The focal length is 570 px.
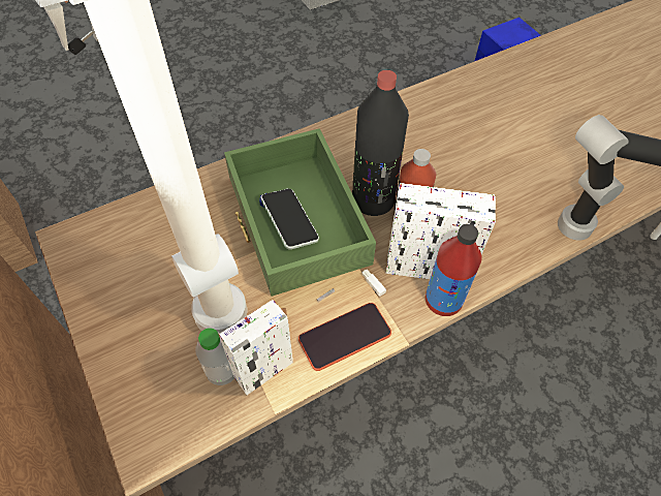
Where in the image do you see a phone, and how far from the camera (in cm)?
(289, 218), 109.6 cm

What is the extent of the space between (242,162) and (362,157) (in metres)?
0.271

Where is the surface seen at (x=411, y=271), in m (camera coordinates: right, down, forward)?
(0.149, 0.043, 1.041)

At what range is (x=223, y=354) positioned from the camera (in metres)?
0.866

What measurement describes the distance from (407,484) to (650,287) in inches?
46.56

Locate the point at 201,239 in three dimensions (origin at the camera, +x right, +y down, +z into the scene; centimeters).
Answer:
(-17.6, -1.2, 77.9)

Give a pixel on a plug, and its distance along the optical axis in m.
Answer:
(374, 282), 1.033 m

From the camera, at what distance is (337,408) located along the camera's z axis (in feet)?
6.056

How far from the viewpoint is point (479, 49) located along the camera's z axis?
103.79 inches

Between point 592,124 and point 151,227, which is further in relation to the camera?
point 151,227

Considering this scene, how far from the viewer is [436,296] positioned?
0.973 meters

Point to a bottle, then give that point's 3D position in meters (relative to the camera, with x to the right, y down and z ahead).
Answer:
[379, 147], at (0.084, -0.173, 0.973)

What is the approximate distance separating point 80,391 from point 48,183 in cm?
139.2

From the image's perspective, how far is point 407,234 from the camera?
37.30 inches

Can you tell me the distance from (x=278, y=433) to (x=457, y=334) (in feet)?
2.302

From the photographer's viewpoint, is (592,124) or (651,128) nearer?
(592,124)

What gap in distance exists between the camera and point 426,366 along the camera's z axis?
1928 millimetres

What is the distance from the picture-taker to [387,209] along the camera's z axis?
3.714 feet

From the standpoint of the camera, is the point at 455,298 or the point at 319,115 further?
the point at 319,115

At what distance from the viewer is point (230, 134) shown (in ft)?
8.283
